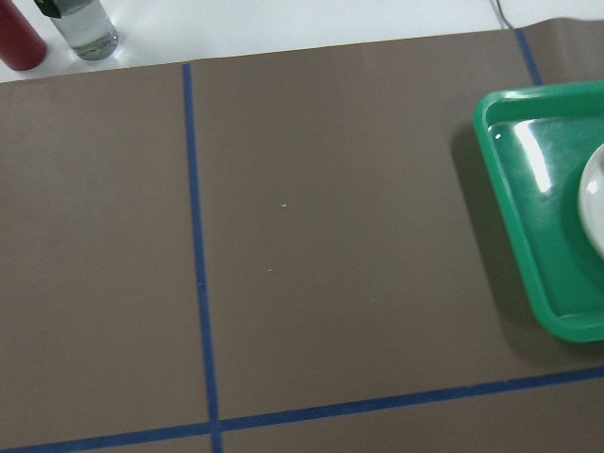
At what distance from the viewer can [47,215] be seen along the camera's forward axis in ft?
1.539

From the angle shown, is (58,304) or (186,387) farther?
(58,304)

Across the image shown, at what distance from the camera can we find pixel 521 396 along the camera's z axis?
379 millimetres

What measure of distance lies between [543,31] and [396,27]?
7.09 inches

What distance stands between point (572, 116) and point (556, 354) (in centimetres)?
23.2

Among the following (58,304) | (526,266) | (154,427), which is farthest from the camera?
(58,304)

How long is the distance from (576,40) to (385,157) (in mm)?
241

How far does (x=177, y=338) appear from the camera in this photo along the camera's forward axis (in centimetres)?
42.5

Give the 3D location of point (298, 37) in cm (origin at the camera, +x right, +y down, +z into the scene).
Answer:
(-0.4, -25.3, 58.0)

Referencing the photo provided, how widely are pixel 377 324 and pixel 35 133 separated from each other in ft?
1.409

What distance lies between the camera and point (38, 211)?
1.547 ft

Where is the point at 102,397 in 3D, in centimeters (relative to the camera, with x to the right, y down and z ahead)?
(-19.2, 16.3, 42.1)

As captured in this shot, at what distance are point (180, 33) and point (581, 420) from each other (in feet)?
2.076

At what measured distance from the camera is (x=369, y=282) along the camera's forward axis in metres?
0.417

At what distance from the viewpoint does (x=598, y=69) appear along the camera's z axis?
44.8 cm

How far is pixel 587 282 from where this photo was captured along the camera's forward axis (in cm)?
39.4

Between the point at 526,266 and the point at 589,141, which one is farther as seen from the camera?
the point at 589,141

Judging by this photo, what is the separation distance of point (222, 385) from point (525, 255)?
295 millimetres

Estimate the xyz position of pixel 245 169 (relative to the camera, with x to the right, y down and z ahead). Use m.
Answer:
(-0.059, -0.062, 0.457)

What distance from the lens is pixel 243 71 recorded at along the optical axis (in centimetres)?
48.5

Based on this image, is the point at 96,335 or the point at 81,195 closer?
the point at 96,335

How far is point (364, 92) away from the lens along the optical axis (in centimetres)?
46.2

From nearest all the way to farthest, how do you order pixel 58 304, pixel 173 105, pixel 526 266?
pixel 526 266 < pixel 58 304 < pixel 173 105
